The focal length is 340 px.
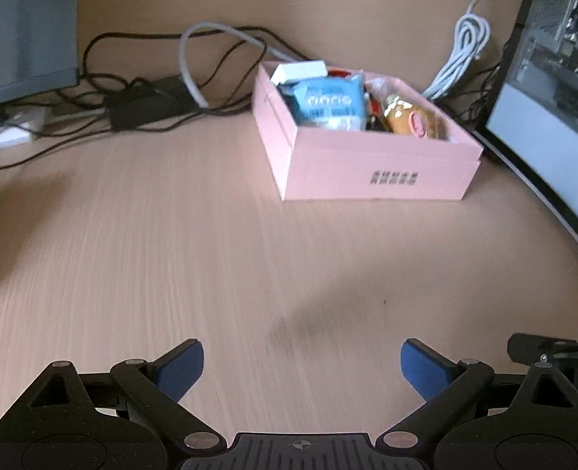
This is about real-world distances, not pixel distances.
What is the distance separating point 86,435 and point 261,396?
0.413 feet

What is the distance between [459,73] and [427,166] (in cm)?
27.3

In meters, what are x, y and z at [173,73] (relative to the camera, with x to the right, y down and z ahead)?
(-0.152, -0.213, 0.391)

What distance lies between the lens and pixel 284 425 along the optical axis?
0.510 feet

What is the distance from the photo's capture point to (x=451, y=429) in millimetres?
59

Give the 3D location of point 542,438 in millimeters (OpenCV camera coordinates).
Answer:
(51, 40, 44)

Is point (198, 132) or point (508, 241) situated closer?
point (508, 241)

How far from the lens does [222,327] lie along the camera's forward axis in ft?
0.636

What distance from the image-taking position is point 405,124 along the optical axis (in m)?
0.303

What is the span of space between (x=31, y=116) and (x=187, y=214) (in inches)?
11.71

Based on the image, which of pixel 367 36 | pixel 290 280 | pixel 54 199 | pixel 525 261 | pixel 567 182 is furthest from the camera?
pixel 367 36

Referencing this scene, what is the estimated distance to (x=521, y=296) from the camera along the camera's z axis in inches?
9.65

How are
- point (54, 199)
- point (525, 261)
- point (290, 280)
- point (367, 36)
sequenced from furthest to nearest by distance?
point (367, 36), point (525, 261), point (54, 199), point (290, 280)

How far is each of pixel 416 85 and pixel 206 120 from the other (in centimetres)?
32.7

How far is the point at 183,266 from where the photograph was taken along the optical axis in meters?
0.223

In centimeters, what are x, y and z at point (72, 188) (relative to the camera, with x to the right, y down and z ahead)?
(-20.3, -4.7, 26.9)

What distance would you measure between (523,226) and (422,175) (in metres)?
0.158

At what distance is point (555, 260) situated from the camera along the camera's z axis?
293 mm

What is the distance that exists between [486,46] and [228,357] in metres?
0.566

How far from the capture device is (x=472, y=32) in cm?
37.7

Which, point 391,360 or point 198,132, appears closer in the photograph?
point 391,360

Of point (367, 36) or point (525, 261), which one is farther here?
point (367, 36)

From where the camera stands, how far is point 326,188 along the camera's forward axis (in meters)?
0.290
